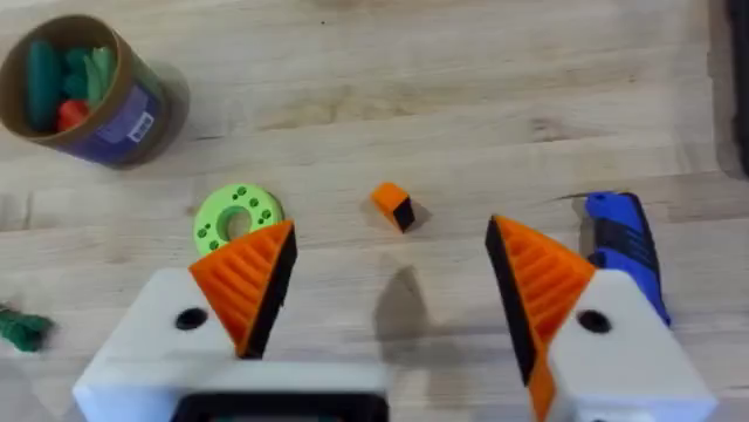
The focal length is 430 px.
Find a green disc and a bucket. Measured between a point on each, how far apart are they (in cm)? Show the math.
Green disc: at (238, 198), depth: about 43.7 cm
Bucket: at (115, 138), depth: about 43.3 cm
Difference in the image plane: about 13.8 cm
Depth difference = 43.7 - 43.3 = 0.4 cm
Distance = sqrt(difference in the image plane^2 + depth difference^2) = sqrt(13.8^2 + 0.4^2) = 13.8 cm
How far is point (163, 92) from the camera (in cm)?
48.2
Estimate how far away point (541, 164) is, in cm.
42.2
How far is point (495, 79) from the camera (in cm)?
45.5
